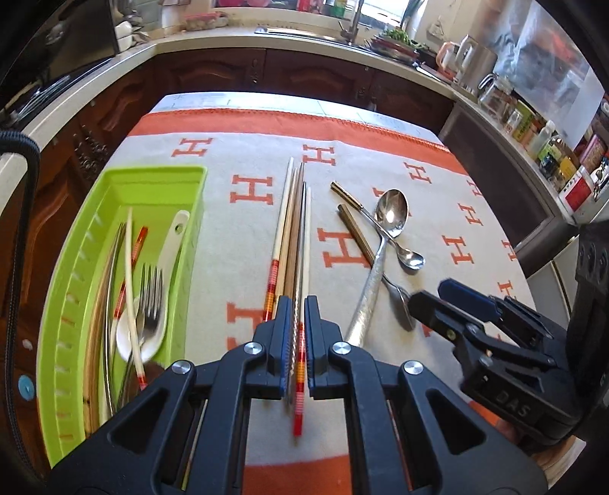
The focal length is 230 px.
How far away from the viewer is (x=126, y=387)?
0.109m

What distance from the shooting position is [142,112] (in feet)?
1.640

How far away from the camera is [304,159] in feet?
0.992

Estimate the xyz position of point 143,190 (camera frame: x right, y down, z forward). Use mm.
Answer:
(-158, -48, 196)

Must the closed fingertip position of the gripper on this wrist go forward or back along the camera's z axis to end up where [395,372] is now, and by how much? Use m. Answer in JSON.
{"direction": "back", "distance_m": 0.061}

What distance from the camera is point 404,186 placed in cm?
31.8

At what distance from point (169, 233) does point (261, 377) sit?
0.439 ft

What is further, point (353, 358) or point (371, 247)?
point (371, 247)

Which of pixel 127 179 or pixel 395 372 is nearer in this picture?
pixel 395 372

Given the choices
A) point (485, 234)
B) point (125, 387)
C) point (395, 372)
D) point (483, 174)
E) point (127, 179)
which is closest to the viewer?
point (395, 372)

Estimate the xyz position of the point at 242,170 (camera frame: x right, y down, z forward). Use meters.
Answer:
(-0.068, -0.081, 0.267)

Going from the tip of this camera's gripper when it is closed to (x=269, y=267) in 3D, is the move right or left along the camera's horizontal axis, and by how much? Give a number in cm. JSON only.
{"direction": "left", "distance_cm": 2.5}

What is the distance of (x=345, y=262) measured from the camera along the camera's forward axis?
0.220 meters

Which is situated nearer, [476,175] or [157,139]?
[157,139]

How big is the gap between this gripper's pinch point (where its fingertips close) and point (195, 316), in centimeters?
9.1

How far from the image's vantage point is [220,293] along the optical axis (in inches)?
7.08

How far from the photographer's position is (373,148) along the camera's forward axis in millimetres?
362

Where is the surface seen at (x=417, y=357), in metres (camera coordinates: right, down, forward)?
(0.108, 0.109, 0.174)

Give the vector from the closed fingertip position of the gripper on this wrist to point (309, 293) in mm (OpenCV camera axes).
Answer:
(9, 12, 65)

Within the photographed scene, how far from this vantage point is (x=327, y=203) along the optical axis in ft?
0.858

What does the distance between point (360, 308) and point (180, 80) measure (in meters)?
0.808

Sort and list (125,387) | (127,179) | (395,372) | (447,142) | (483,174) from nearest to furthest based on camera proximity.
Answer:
(395,372)
(125,387)
(127,179)
(483,174)
(447,142)

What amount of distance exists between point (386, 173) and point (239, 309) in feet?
0.921

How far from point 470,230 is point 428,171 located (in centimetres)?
13.4

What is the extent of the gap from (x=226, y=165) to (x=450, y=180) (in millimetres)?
399

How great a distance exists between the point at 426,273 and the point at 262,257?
17.9 centimetres

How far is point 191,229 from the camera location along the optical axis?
16.1 cm
